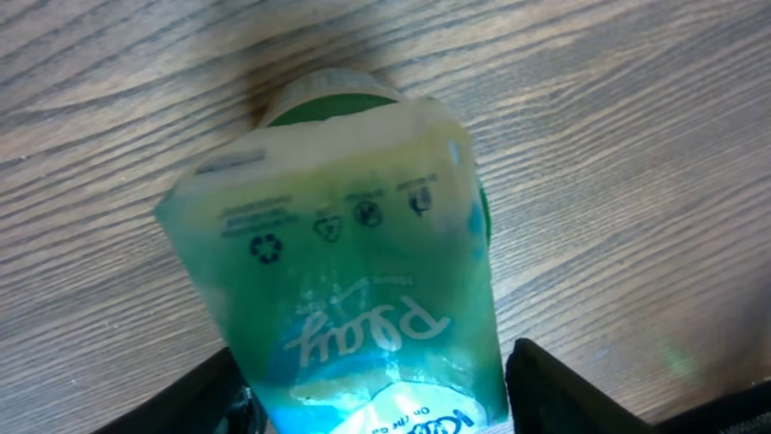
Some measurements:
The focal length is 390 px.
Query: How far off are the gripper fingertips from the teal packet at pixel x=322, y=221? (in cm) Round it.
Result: 5 cm
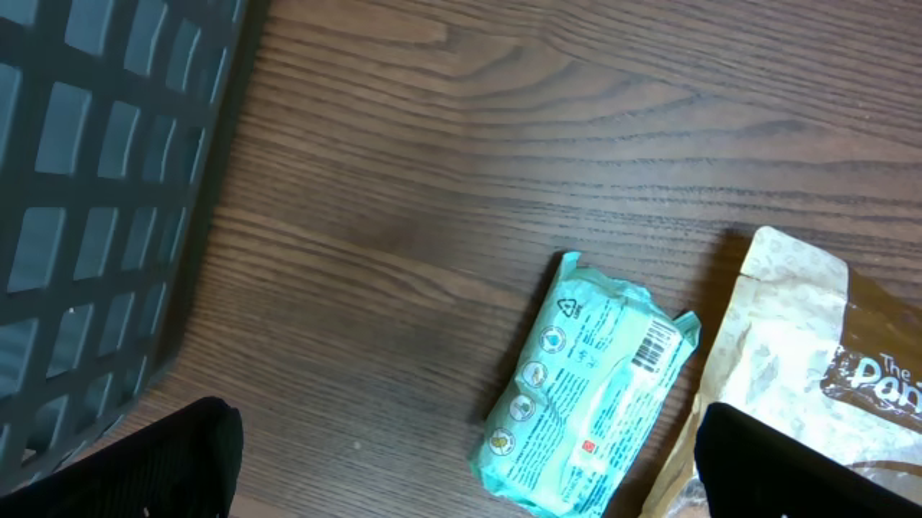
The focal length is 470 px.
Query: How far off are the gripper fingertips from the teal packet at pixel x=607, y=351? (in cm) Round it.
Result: 15 cm
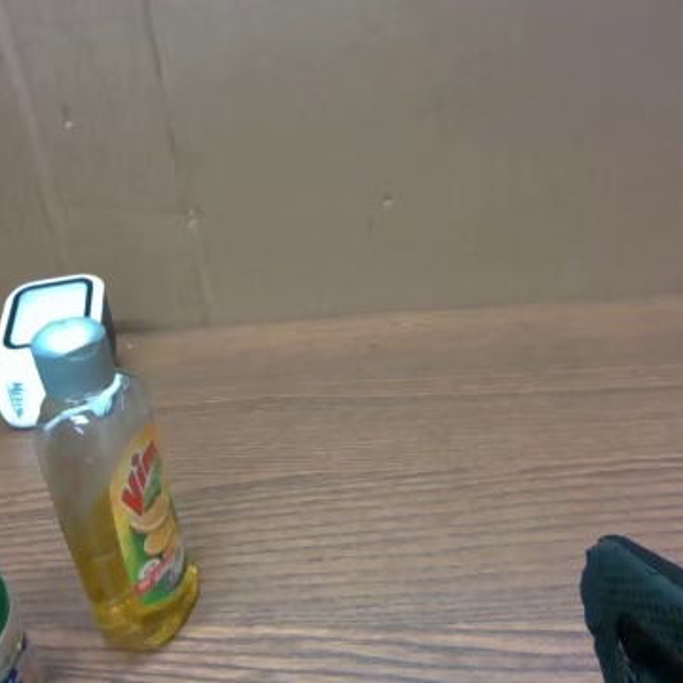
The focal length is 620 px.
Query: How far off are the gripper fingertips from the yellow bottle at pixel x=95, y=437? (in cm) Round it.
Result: 18 cm
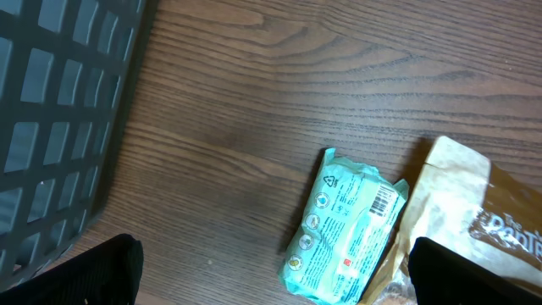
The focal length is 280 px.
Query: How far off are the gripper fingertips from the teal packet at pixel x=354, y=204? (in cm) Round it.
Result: 15 cm
